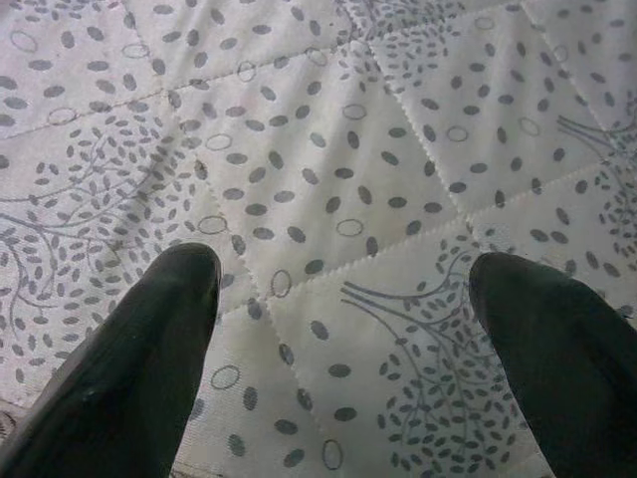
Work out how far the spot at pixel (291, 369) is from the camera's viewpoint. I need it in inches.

6.5 in

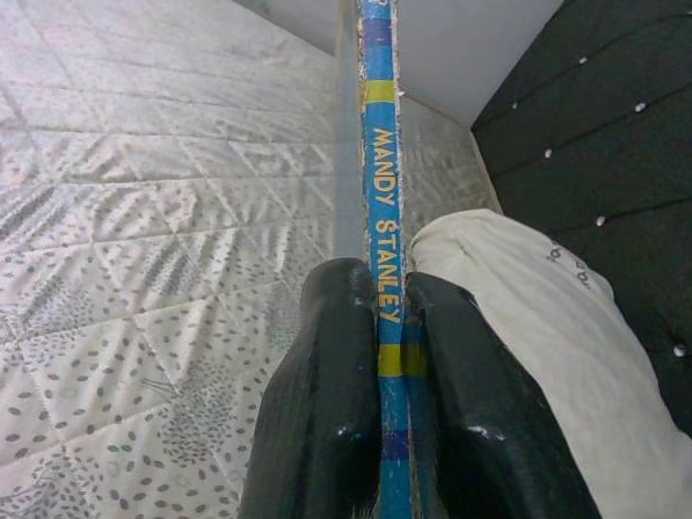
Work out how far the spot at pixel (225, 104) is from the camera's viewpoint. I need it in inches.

34.4 in

